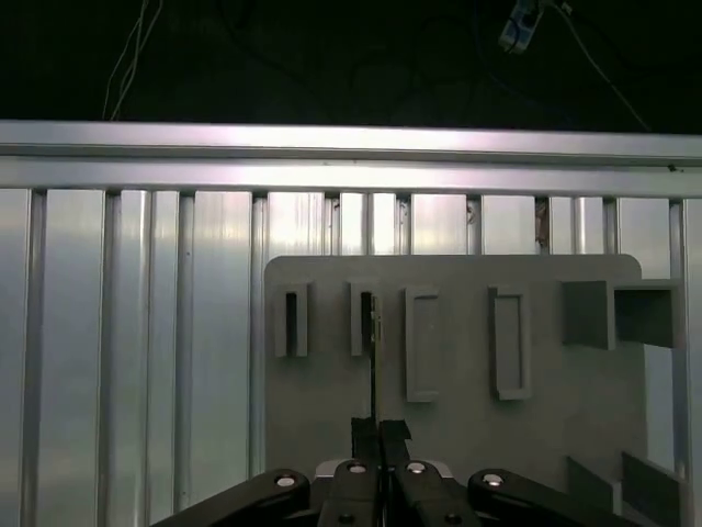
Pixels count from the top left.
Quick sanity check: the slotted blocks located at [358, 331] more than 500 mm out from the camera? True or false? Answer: False
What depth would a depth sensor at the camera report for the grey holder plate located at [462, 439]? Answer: Approx. 231 mm
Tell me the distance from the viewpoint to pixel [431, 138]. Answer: Approx. 245 mm
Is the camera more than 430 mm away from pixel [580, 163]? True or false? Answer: False
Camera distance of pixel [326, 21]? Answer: Approx. 1090 mm
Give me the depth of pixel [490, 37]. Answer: Approx. 1107 mm
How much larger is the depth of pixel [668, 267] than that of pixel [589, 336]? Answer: Approx. 36 mm
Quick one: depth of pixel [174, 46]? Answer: Approx. 1077 mm
